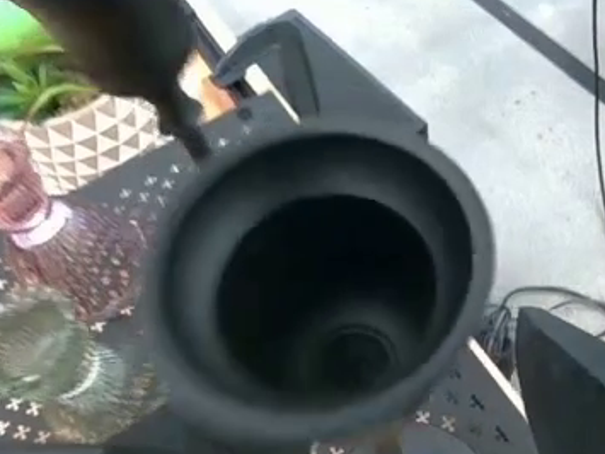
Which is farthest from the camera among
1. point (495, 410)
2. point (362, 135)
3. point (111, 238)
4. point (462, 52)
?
point (462, 52)

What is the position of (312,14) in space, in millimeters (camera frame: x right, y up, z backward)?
(42, 760, -2003)

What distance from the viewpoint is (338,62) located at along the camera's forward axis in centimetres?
105.7

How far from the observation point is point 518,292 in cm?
130.1

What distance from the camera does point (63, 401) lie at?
220mm

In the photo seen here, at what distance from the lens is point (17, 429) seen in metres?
0.278

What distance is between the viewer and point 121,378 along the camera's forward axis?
236 millimetres

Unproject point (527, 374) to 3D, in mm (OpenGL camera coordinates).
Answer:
(40, -26, -94)

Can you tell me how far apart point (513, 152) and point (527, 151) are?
39mm

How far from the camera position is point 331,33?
193.2cm

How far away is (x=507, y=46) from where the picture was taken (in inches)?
68.87

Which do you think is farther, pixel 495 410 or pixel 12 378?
pixel 495 410

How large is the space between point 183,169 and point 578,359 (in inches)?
11.64

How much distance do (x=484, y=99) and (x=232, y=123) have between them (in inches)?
57.63

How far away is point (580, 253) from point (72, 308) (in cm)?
136.8

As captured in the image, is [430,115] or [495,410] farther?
[430,115]

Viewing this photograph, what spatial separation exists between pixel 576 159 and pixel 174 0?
5.220ft

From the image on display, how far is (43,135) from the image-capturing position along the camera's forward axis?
0.417 metres

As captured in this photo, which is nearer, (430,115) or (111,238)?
(111,238)

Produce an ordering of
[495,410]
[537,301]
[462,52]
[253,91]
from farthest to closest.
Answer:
1. [462,52]
2. [537,301]
3. [253,91]
4. [495,410]

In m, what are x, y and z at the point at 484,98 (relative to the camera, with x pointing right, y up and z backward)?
(0.563, 0.397, -1.655)

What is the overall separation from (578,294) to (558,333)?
1.334m

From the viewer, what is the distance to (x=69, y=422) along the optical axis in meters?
0.238
